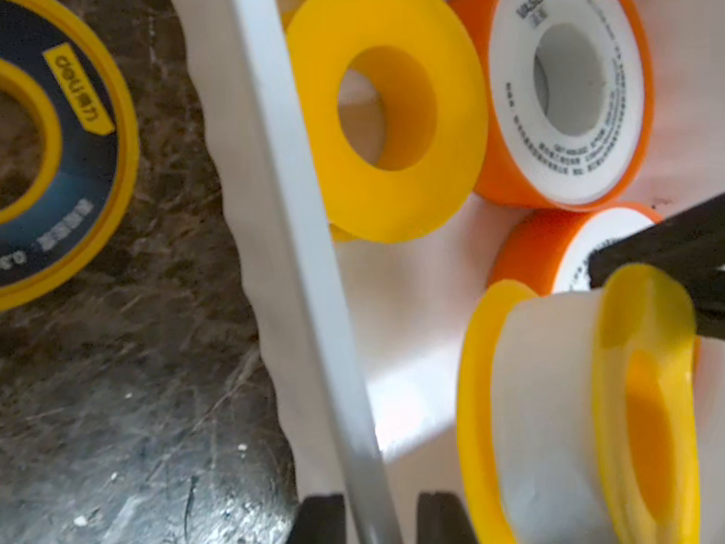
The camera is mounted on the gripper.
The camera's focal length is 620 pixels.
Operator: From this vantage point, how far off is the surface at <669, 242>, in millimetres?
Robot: 118
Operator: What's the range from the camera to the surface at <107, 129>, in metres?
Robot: 0.118
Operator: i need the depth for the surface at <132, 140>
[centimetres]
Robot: 11.9
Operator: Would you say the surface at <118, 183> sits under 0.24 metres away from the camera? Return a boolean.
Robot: true
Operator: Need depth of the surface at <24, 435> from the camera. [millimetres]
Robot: 132
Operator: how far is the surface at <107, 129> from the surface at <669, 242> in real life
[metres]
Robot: 0.110
